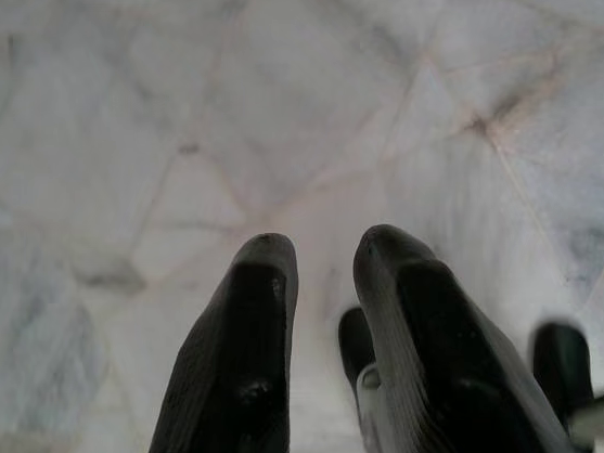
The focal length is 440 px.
Give me the depth of the marble floor at x=161, y=119.
[A] 771 mm
[B] 352 mm
[A] 771 mm
In this picture, how far from the camera is the surface at x=101, y=145?
[A] 790 mm
[B] 404 mm
[A] 790 mm
What's the z-distance of the surface at x=318, y=149 from the camera?
[A] 339 mm
[B] 1483 mm
[C] 709 mm
[D] 3100 mm
[C] 709 mm
Tell me how far into the scene the surface at x=378, y=203 sits, measured from the camera.
[A] 421 mm
[B] 693 mm
[B] 693 mm
What's the camera depth reading for the surface at x=129, y=74?
[A] 464 mm
[B] 808 mm
[C] 266 mm
[D] 153 mm
[B] 808 mm
Which one is closer to the lens, the surface at x=94, y=103 or the surface at x=490, y=166, in this image?
[A] the surface at x=94, y=103
[B] the surface at x=490, y=166
[B] the surface at x=490, y=166
What's the camera depth reading for the surface at x=400, y=92?
[A] 1270 mm
[B] 711 mm
[B] 711 mm
what's the real distance the marble floor at x=161, y=119 to the surface at x=490, y=166
[A] 1159 mm
[B] 559 mm
[B] 559 mm
